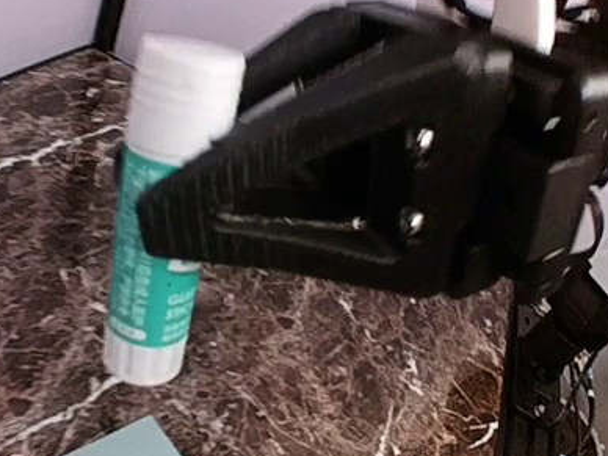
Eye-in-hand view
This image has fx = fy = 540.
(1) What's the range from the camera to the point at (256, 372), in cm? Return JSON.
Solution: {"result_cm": 43.4}
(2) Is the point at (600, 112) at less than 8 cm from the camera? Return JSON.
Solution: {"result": false}
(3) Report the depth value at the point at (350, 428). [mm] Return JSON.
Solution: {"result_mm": 427}
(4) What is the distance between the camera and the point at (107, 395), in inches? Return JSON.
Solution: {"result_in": 14.2}
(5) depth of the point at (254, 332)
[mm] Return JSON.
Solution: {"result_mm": 464}
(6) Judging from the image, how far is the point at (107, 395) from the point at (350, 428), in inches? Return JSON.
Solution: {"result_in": 7.8}
